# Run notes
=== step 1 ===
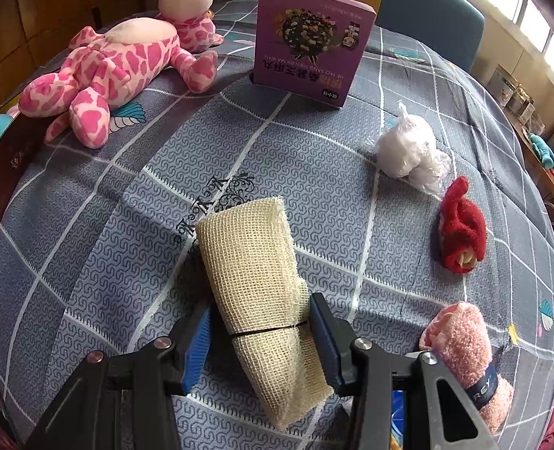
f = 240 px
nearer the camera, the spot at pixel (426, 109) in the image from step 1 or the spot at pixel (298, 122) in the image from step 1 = the spot at pixel (298, 122) in the image from step 1
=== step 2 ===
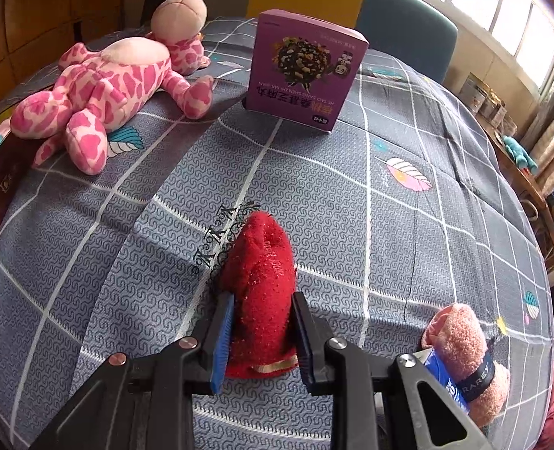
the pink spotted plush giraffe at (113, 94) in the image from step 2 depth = 14.1 cm
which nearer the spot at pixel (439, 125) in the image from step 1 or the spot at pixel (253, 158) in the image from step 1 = the spot at pixel (253, 158) in the image from step 1
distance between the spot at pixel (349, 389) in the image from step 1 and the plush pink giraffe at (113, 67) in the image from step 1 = 26.4 cm
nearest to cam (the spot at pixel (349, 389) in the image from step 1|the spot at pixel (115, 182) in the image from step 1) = the spot at pixel (349, 389) in the image from step 1
